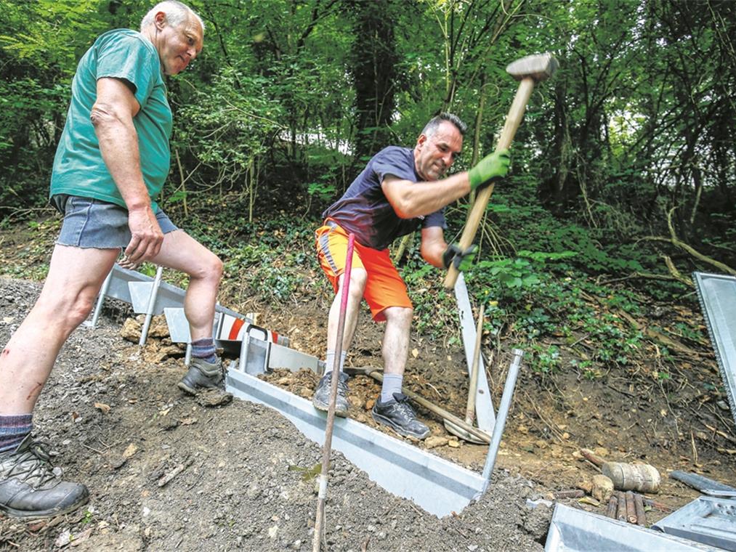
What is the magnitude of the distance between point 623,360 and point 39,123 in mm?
10239

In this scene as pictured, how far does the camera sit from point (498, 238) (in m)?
5.45

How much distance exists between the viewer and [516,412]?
348 centimetres

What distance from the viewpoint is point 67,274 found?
5.18 feet

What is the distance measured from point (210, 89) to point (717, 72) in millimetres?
6762

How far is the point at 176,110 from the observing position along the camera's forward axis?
638 centimetres

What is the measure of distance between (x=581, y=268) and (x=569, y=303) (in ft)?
4.71

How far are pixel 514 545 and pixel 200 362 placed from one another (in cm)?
162

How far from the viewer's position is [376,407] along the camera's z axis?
246cm

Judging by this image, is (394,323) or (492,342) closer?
(394,323)

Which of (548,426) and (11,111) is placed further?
(11,111)

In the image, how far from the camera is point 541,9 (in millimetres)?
5135

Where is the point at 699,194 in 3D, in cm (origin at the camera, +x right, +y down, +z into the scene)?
(488, -121, 646)

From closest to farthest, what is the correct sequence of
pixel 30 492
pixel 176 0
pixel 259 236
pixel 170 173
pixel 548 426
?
pixel 30 492
pixel 176 0
pixel 548 426
pixel 259 236
pixel 170 173

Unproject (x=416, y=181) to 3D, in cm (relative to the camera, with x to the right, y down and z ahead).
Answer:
(25, -49, 225)

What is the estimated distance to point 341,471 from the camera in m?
1.74

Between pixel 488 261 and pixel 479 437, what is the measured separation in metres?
2.84

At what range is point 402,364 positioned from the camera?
2.48 m

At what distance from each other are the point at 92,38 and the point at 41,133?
3.64m

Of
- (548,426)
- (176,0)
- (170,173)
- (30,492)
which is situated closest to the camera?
(30,492)

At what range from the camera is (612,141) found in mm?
8533

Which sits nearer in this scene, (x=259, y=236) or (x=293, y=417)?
(x=293, y=417)

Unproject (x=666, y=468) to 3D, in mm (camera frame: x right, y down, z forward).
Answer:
(2074, 1341, 3040)
